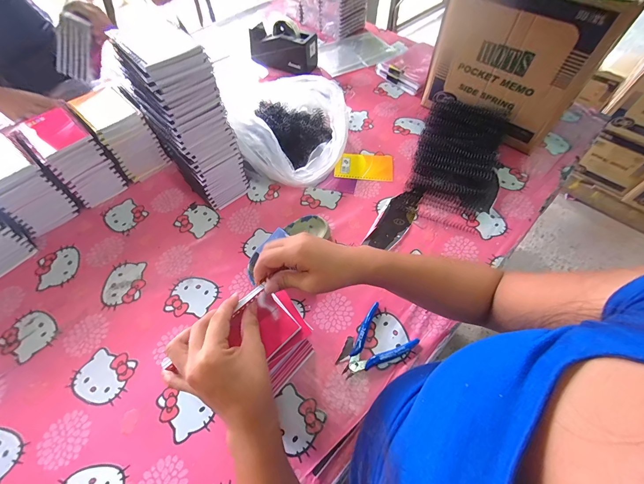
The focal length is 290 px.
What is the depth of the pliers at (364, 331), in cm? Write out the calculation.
Opposite edges: (343, 373), (419, 340)
Actual span parallel to the image plane ≈ 12.9 cm
Span in the image = √((419 - 343)² + (373 - 340)²) = 83 px
Distance = focal length × actual span / span in the image = 290 × 12.9 / 83 = 45.1 cm
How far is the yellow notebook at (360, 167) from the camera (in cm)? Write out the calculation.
Opposite edges: (335, 167), (393, 169)
Actual span parallel to the image plane ≈ 13.3 cm
Span in the image = √((393 - 335)² + (169 - 167)²) = 58 px
Distance = focal length × actual span / span in the image = 290 × 13.3 / 58 = 66.5 cm
